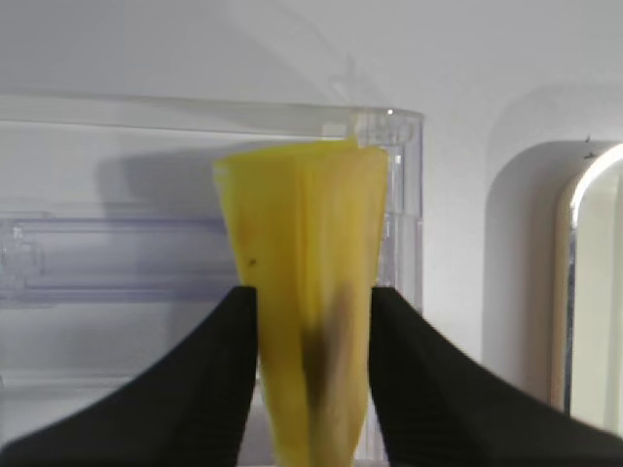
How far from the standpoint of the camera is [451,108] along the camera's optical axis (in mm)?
192

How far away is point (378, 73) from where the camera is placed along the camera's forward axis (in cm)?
19.1

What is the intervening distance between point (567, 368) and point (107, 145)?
20.1 centimetres

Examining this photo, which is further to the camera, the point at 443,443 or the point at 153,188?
the point at 153,188

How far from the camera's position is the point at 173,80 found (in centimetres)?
19.1

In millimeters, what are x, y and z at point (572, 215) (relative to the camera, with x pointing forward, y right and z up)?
(177, 96, -2)

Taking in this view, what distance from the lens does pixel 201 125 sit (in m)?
0.19

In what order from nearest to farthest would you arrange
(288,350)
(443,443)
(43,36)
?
(443,443) → (288,350) → (43,36)

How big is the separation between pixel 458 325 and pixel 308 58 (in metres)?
0.12

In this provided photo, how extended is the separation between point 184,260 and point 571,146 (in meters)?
0.16

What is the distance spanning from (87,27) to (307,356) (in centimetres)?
15.7

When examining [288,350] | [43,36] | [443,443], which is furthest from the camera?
[43,36]

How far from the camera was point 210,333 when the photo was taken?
0.09 metres

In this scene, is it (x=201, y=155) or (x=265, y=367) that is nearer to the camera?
(x=265, y=367)

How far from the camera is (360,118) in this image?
0.19 meters

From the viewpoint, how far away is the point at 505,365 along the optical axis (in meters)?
0.20

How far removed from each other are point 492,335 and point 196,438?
165 millimetres

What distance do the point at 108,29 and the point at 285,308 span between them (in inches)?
5.57

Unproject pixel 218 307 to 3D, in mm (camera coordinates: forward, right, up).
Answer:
(104, -20, -21)

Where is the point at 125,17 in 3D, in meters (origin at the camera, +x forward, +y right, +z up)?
(0.189, -0.074, 0.076)

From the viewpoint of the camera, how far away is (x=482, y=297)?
198 millimetres

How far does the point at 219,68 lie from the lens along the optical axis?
0.19 metres
